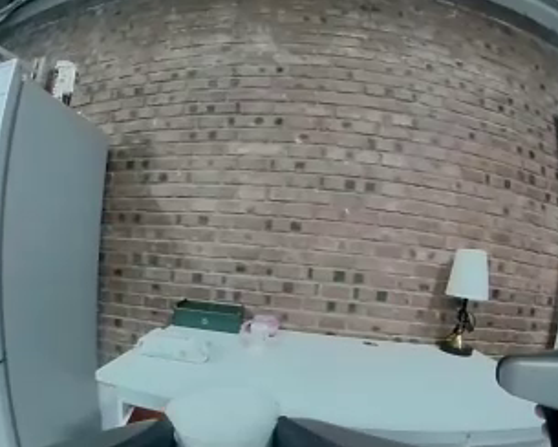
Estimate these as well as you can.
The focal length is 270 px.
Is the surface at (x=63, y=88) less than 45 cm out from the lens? Nope.
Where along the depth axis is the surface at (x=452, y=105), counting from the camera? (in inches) 47.9 in.
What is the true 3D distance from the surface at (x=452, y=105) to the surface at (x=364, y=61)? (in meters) 0.437 m.
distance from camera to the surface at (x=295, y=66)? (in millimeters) 1207 mm.
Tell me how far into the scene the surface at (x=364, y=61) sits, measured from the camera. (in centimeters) 122.4 cm.
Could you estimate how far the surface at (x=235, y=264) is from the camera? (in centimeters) 108.8 cm.
